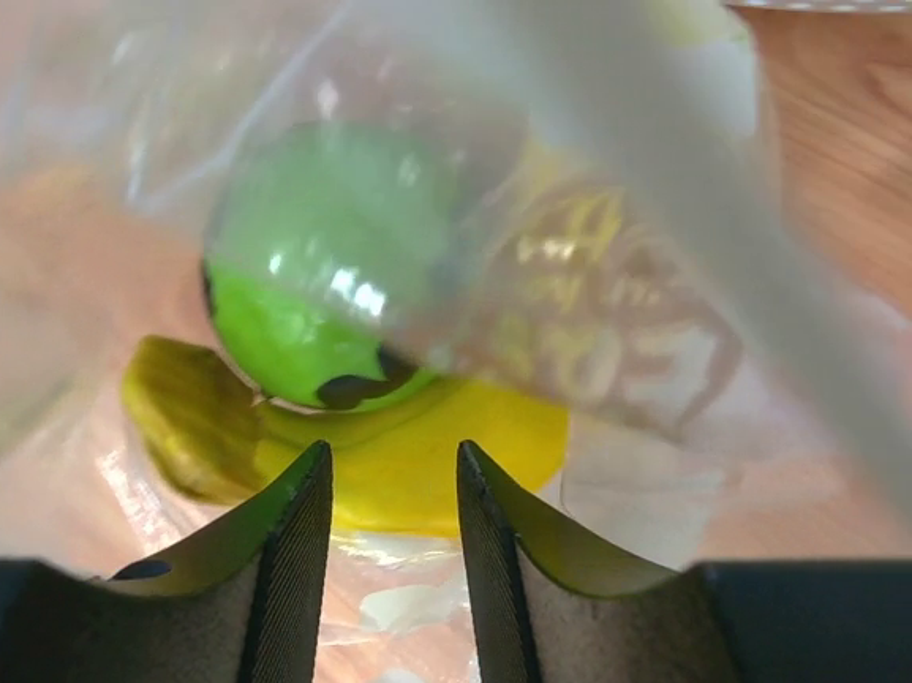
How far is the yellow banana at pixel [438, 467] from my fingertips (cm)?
I estimate 3.1 centimetres.
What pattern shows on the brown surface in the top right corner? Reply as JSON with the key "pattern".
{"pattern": "wood grain"}
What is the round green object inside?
A clear plastic bag
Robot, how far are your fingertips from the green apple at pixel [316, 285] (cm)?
About 5.4 centimetres.
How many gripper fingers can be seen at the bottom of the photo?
There are two gripper fingers.
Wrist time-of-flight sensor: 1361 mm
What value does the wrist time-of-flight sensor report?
1361 mm
